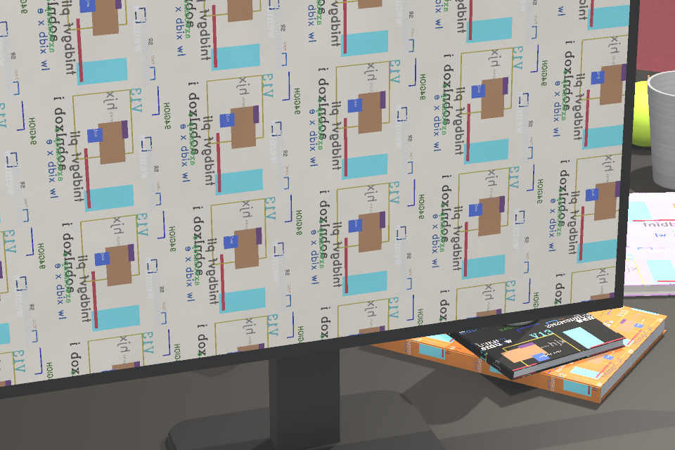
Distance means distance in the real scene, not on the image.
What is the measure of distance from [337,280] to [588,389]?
0.290 m

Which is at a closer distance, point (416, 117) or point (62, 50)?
point (62, 50)

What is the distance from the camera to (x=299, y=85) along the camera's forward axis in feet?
5.285

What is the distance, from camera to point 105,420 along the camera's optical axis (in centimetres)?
182.1

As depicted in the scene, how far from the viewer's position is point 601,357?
1888mm

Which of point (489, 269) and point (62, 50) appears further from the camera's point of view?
point (489, 269)

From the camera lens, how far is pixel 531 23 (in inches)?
64.94

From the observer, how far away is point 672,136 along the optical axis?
2.253 m

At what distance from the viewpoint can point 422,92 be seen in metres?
1.645

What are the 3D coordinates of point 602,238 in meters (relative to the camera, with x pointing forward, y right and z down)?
(1.749, 0.225, 0.011)

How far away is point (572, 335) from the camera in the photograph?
190.7 centimetres

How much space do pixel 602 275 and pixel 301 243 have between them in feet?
0.899

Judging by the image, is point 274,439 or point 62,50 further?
point 274,439

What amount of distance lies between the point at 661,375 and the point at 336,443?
0.328 meters

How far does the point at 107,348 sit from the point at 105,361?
0.012 metres

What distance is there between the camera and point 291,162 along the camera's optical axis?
163.5 centimetres

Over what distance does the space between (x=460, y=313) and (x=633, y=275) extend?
0.371 meters

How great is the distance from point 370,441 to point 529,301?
18.1 centimetres

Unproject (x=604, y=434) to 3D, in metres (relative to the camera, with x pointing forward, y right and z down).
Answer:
(1.792, 0.231, 0.181)

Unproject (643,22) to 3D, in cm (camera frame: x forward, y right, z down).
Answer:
(553.7, 82.0, -54.1)

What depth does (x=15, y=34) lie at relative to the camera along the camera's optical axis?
1.527 metres
